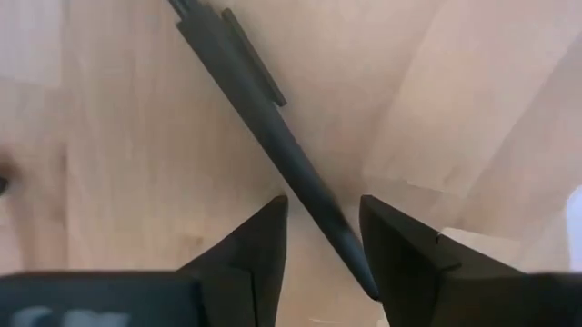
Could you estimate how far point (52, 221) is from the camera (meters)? 0.099
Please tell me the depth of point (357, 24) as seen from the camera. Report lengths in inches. 3.3
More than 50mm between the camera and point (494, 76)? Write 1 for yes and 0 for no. 1
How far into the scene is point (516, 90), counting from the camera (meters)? 0.094
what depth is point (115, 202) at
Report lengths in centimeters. 9.8
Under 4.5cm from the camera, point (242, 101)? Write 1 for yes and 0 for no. 0
